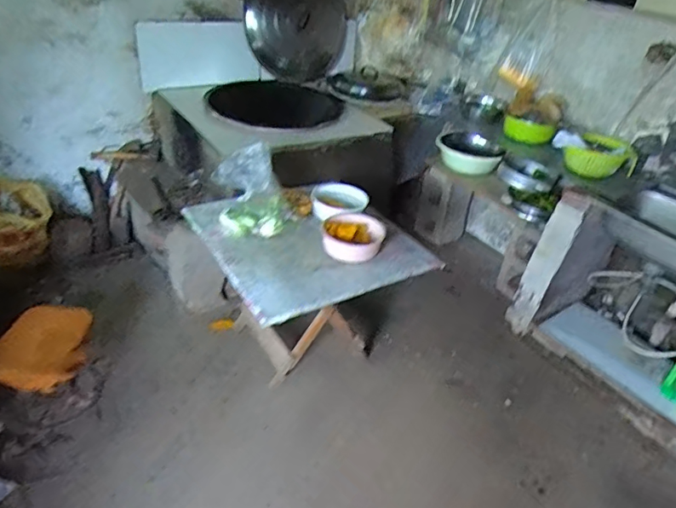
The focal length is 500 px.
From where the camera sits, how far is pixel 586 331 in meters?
2.033

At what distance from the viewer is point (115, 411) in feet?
5.457

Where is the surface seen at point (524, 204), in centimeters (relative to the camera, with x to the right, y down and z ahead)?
(77.1, -20.2, 206.3)

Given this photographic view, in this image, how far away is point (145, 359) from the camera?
71.78 inches

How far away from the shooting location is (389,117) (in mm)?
2414

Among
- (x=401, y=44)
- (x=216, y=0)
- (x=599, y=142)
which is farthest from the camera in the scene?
(x=401, y=44)

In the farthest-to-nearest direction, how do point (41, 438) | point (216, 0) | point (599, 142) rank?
1. point (216, 0)
2. point (599, 142)
3. point (41, 438)

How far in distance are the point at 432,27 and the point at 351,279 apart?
5.126 feet

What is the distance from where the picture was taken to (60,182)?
221.4cm

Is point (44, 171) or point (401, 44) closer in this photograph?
point (44, 171)

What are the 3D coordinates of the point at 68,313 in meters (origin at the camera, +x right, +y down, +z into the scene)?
(-0.882, 0.194, 1.636)

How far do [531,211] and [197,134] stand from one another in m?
1.366

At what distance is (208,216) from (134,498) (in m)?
0.884

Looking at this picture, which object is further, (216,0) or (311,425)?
(216,0)

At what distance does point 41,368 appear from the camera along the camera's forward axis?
1514 mm

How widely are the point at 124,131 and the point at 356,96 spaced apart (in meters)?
1.047

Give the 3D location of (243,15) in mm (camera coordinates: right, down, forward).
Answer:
(-408, -1022, 2147)

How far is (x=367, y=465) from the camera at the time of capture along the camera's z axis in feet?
5.311

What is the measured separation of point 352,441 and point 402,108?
1.529 meters

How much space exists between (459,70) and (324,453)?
187.1 cm

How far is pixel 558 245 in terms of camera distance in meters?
1.881

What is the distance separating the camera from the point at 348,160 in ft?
6.782

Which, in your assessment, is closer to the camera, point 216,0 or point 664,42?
point 664,42
